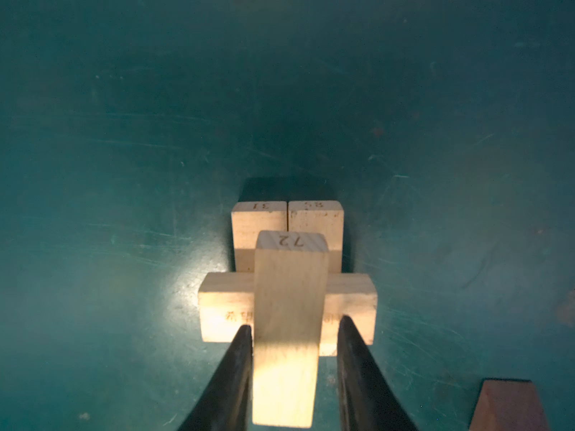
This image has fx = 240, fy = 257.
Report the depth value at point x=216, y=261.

~5.1 in

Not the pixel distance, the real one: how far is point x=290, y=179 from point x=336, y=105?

~1.4 in

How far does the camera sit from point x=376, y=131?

~4.2 in

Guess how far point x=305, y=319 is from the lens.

~3.4 in

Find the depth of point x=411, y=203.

~4.7 in

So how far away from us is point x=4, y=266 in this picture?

~5.2 in

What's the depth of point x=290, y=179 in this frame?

~4.5 in

